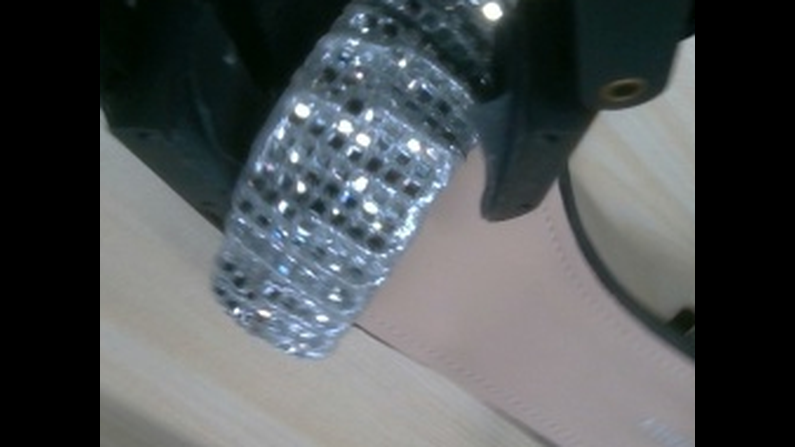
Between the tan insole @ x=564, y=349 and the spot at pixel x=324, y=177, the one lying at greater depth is the tan insole @ x=564, y=349.
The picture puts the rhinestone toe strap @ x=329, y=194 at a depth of 10 cm.
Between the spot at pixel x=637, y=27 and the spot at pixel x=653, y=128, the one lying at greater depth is the spot at pixel x=653, y=128.
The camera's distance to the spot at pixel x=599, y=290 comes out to 15 cm.
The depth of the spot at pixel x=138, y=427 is 17 cm.
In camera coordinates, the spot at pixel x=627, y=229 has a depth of 16 cm.
